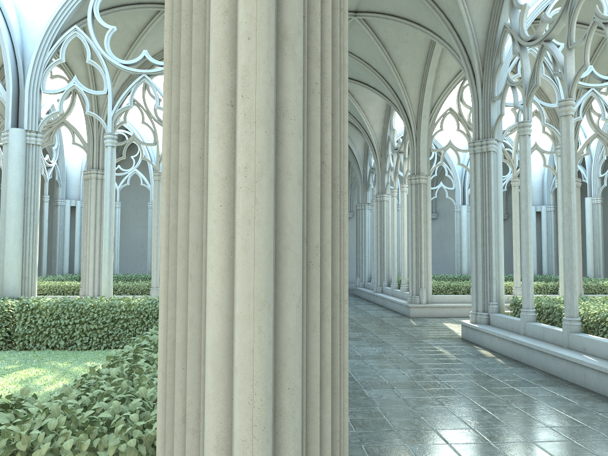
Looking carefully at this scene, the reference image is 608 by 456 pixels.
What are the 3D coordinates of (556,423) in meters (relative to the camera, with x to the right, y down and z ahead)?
(2.56, 1.98, 5.34)

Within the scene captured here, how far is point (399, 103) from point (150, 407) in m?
14.0

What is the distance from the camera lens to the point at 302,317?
72.5 inches

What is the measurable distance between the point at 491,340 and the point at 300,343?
28.5ft

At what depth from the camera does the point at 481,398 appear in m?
6.30

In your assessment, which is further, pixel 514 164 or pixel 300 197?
pixel 514 164

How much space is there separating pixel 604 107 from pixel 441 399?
814cm

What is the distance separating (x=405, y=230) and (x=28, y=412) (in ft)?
48.9

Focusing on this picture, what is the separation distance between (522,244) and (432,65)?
7.11m

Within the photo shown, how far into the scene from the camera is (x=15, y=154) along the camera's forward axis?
9821 millimetres

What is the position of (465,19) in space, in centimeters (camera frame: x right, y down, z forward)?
(316, -410, 1033)

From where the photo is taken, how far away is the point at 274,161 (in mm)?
1756

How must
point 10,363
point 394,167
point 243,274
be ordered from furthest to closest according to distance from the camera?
point 394,167 > point 10,363 > point 243,274

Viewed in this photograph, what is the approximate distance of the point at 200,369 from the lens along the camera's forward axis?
1.83m

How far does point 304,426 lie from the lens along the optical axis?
5.97 feet

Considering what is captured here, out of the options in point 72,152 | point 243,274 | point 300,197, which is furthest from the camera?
point 72,152

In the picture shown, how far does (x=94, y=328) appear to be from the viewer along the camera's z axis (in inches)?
356

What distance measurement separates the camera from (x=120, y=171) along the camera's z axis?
27.2 metres

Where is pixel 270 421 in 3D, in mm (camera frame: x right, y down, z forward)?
(-107, 620, 1683)

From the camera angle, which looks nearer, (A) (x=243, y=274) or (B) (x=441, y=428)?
(A) (x=243, y=274)

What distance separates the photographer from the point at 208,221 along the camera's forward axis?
180cm

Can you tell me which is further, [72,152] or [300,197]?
[72,152]

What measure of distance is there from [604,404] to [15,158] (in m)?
10.2
